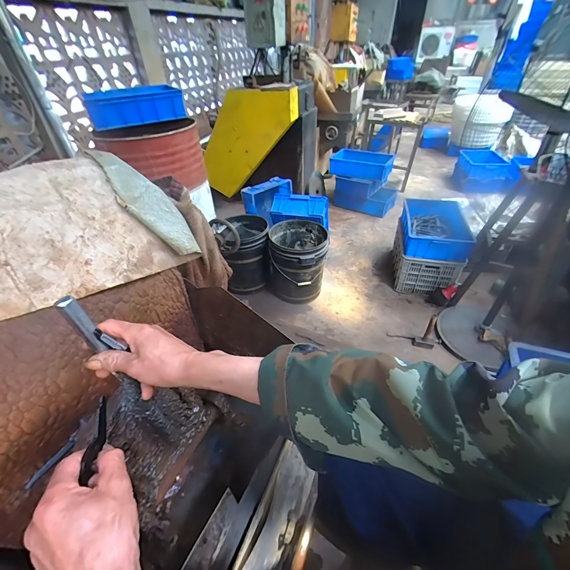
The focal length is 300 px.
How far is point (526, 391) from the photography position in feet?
0.767

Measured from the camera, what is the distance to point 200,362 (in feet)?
1.114

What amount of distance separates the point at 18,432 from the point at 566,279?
7.681ft

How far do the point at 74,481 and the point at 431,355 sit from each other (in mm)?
1656

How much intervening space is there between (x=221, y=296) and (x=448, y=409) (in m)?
0.414

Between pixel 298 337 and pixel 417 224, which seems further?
pixel 417 224

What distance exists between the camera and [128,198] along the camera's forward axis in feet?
1.629

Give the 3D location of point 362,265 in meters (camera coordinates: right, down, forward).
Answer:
(0.595, -0.151, 2.283)

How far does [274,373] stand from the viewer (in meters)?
0.323

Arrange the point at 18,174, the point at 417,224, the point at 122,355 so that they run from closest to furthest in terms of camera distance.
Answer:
the point at 122,355
the point at 18,174
the point at 417,224

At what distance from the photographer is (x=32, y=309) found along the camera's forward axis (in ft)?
1.211

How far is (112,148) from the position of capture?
5.015ft

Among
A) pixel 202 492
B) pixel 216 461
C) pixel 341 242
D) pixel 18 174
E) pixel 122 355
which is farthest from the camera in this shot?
pixel 341 242

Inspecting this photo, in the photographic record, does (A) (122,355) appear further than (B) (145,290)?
No

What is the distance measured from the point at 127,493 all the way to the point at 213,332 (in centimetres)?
37.2

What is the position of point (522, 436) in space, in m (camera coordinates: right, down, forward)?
(0.164, 0.104, 0.204)

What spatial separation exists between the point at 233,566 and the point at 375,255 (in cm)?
221.8

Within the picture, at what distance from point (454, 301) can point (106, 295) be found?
1963 millimetres

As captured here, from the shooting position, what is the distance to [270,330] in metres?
0.533

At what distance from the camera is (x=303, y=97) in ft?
8.191

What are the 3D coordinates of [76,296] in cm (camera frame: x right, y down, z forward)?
(-28.8, 1.7, 41.0)

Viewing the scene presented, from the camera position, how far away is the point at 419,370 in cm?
29.6
